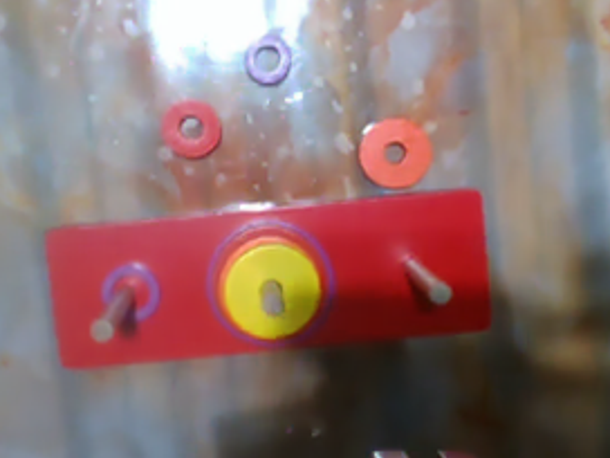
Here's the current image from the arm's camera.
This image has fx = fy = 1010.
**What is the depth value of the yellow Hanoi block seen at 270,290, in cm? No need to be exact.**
39 centimeters

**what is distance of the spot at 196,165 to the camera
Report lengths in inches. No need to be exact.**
16 inches

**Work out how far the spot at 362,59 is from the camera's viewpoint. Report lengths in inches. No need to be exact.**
16 inches

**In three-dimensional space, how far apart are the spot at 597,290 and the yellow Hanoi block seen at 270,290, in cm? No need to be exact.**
14 centimeters

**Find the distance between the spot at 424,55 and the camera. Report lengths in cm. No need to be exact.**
42 centimeters

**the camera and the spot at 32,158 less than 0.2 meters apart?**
no

